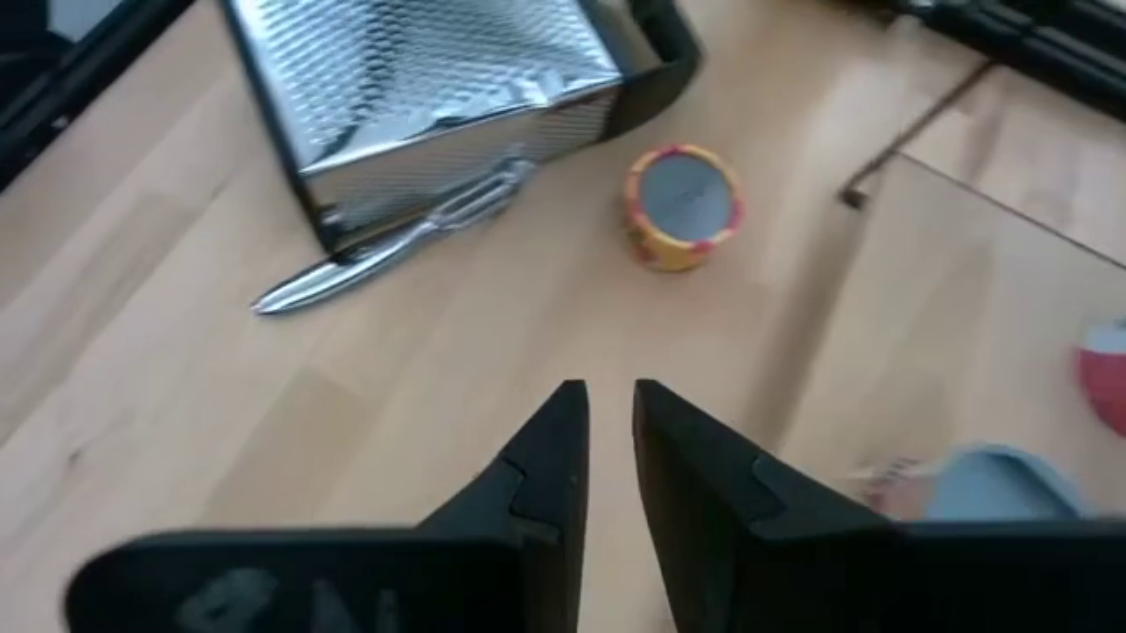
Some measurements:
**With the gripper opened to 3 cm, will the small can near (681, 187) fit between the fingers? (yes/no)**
no

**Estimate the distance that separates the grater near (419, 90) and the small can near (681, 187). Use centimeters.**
14.4 cm

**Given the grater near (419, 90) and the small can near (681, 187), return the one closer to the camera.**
the grater

